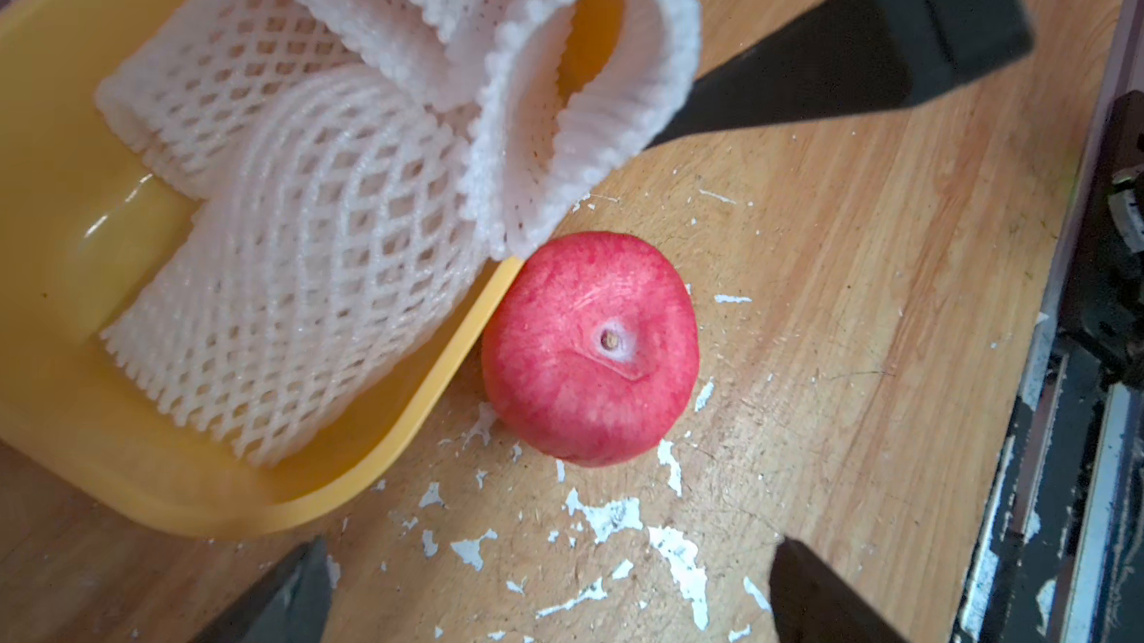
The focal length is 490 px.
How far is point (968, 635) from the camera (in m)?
0.209
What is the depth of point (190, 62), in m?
0.166
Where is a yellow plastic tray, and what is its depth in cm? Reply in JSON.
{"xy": [13, 226], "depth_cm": 16.2}
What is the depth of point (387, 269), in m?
0.134
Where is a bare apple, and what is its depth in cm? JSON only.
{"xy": [593, 355], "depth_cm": 14.5}
